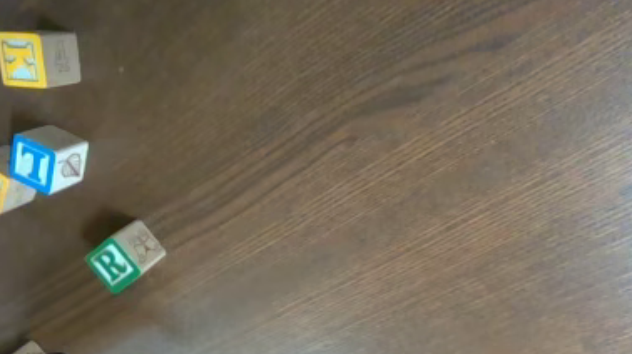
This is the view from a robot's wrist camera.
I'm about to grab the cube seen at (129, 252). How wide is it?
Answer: roughly 4.2 cm
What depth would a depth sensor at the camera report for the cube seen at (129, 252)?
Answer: It's roughly 33.9 cm from the lens.
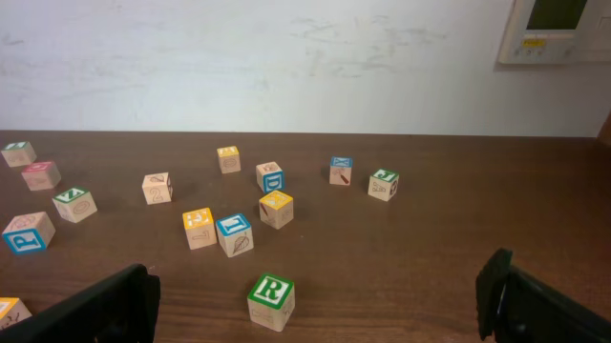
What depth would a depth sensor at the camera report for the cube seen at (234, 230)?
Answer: It's roughly 32.6 cm from the lens.
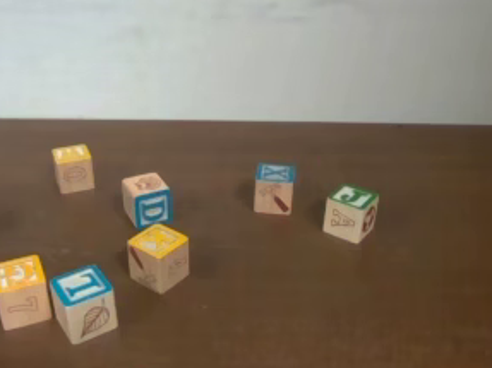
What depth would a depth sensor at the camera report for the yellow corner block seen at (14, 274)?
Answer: It's roughly 34.2 cm from the lens.
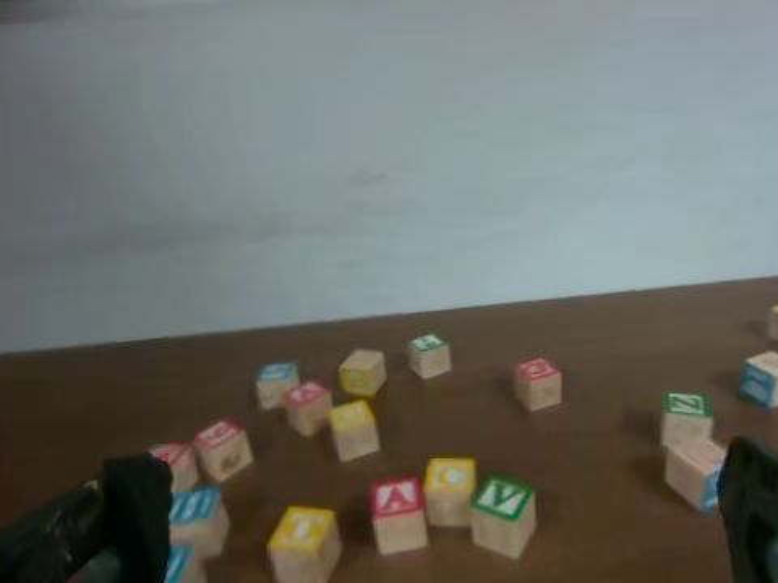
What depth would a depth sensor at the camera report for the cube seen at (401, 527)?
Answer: It's roughly 32.0 cm from the lens.
